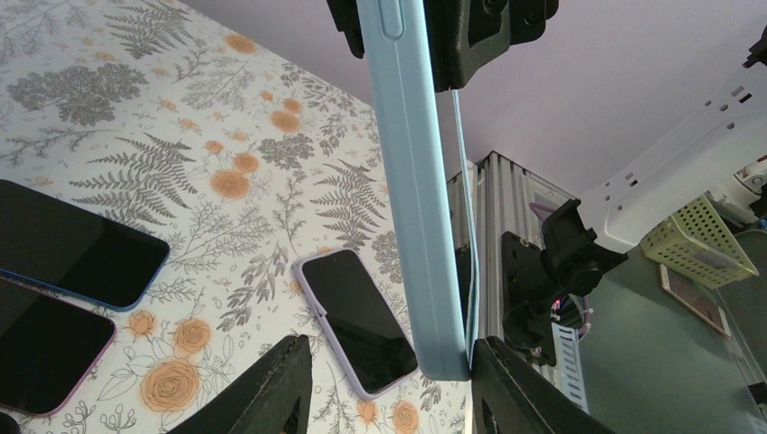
Q1. Give the vector from the gripper fingertips to the dark phone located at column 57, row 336 in centimetres, in the camera frame with x forward, y left, z up.
A1. (18.0, 23.4, -5.1)

